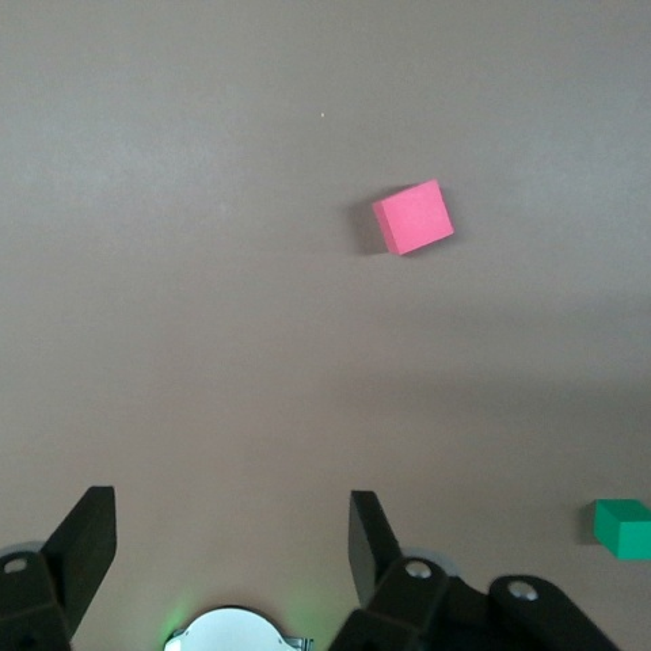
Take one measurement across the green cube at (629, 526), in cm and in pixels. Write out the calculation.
Actual span ≈ 6.9 cm
Opposite edges: (629, 499), (629, 559)
Span in pixels = 559 - 499 = 60 px
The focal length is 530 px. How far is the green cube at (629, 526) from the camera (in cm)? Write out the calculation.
Depth = focal length · actual span / span in pixels = 530 · 6.9 / 60 = 61.0 cm
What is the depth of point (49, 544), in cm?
12.0
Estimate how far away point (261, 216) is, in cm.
60.4
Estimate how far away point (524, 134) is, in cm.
57.1
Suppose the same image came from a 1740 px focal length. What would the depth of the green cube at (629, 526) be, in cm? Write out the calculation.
Depth = focal length · actual span / span in pixels = 1740 · 6.9 / 60 = 200.1 cm
